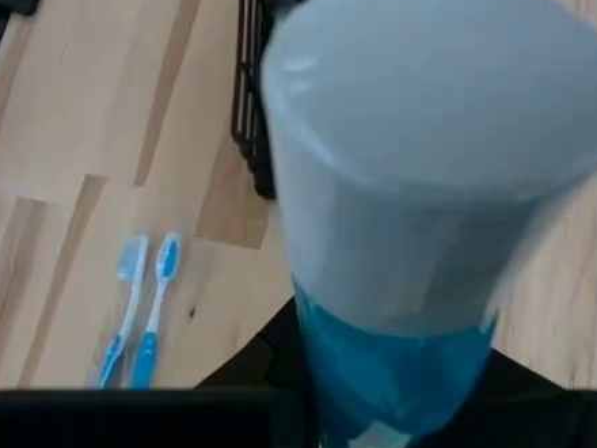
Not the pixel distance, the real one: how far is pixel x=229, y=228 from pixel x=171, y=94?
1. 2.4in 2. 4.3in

2

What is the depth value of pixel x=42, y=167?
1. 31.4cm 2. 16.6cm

1

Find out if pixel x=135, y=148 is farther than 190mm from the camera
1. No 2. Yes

2

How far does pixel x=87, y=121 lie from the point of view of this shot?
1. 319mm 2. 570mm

1

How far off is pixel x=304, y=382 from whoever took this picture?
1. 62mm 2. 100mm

1

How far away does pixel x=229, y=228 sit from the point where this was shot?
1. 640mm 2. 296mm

2

